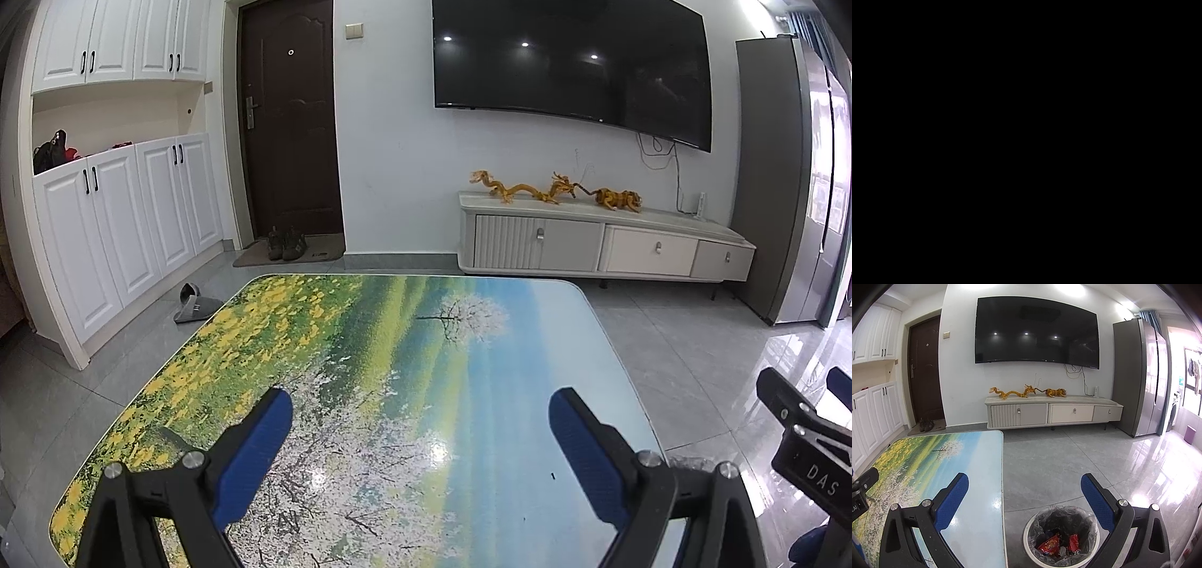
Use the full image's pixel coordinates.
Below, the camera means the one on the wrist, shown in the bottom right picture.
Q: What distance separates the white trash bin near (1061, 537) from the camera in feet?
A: 1.4 ft.
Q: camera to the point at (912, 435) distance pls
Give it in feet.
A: 5.0 ft.
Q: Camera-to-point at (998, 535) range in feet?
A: 0.6 ft.
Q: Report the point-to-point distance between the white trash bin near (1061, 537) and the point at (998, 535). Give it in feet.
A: 1.3 ft.
